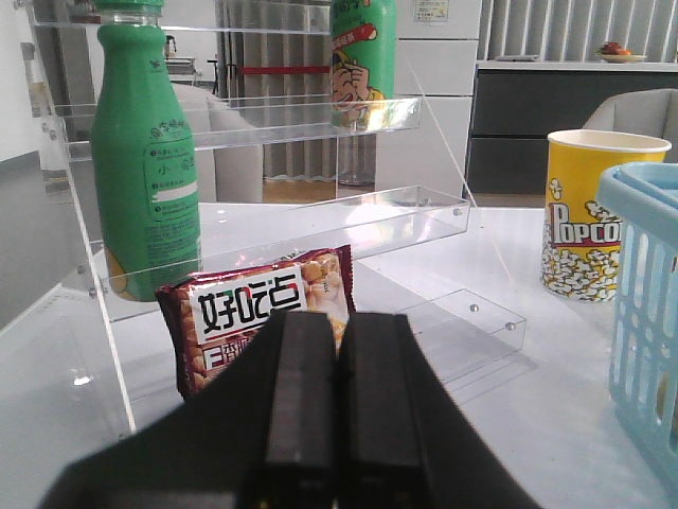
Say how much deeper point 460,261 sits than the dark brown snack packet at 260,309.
353 mm

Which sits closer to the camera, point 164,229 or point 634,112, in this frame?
Point 164,229

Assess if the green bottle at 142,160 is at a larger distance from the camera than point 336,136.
No

